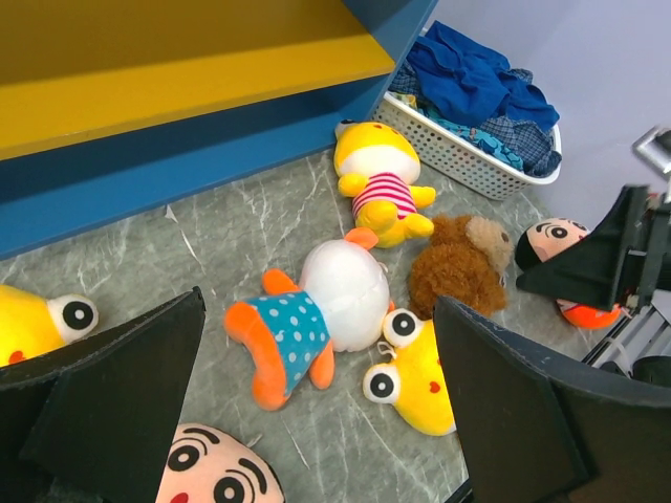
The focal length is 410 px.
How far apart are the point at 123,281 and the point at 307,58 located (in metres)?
0.312

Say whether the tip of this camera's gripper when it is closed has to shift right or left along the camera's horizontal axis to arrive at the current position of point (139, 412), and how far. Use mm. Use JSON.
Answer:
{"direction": "left", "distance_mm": 42}

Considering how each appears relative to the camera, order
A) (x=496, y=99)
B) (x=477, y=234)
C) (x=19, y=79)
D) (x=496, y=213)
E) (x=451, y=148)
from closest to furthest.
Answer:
1. (x=19, y=79)
2. (x=477, y=234)
3. (x=496, y=99)
4. (x=451, y=148)
5. (x=496, y=213)

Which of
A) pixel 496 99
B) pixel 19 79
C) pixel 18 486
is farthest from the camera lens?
pixel 496 99

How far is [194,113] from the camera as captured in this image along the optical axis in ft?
1.223

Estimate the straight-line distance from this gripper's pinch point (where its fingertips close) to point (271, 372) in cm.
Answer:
23.5

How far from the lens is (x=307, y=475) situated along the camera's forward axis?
15.28 inches

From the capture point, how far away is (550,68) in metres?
0.701

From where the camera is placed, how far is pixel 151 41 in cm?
38.5

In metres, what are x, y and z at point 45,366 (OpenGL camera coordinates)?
(-0.057, -0.022, -0.081)

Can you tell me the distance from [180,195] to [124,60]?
15.4 cm

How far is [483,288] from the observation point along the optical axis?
46.8 centimetres

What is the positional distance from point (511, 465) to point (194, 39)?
45.1 cm

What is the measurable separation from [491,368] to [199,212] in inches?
17.27

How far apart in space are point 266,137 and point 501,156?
339mm

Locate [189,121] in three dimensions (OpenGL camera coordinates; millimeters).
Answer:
(-186, 171, -524)

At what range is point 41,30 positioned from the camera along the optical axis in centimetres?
34.4

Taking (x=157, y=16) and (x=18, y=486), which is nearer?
(x=18, y=486)

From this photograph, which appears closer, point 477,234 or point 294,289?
point 294,289

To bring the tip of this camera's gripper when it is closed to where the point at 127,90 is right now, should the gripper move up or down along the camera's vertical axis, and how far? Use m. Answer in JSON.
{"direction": "up", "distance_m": 0.158}

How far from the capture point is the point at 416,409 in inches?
15.91

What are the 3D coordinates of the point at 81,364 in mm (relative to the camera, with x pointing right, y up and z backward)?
(-51, -22, -82)

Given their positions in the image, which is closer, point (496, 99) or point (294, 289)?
point (294, 289)

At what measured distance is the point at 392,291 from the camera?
52.6cm

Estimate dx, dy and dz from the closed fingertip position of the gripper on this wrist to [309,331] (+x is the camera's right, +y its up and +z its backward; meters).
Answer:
(-0.017, -0.054, -0.232)

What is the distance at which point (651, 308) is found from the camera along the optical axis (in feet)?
2.308

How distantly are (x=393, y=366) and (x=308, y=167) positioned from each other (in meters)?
0.299
